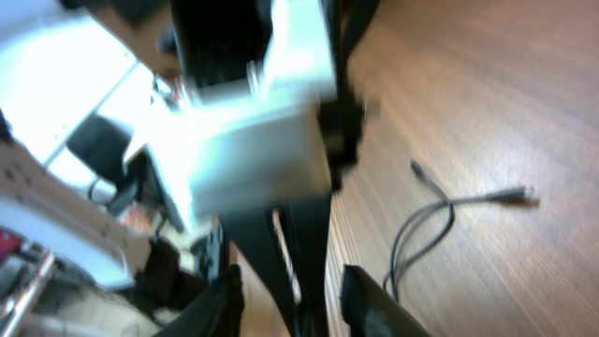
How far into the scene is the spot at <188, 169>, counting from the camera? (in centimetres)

The depth is 7.0 centimetres.

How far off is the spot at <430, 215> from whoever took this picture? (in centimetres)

That's 33.9 centimetres.

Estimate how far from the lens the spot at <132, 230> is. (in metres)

0.381 metres.

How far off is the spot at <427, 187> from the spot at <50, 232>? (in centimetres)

Estimated: 40.9 centimetres.

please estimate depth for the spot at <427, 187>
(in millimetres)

The spot at <427, 187> sits about 362 millimetres away.

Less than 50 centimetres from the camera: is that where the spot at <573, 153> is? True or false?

true

